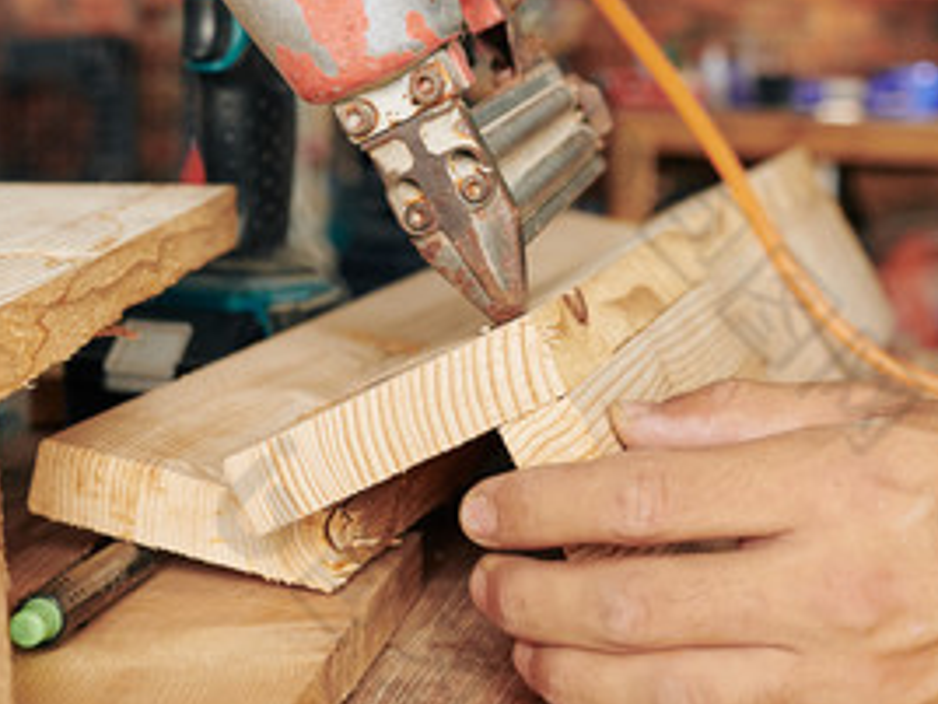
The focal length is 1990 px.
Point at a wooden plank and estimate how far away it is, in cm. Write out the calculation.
Position in the image: (554, 344)
Opposite edges: (239, 492), (834, 211)
Size in pixels = sqrt((834 - 239)^2 + (492 - 211)^2) = 658 px
Physical size: about 17.6 cm
Depth = focal length * physical size / size in pixels = 1990 * 17.6 / 658 = 53.2 cm
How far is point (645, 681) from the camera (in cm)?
49.0
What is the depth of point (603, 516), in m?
0.496
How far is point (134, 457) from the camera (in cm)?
56.5
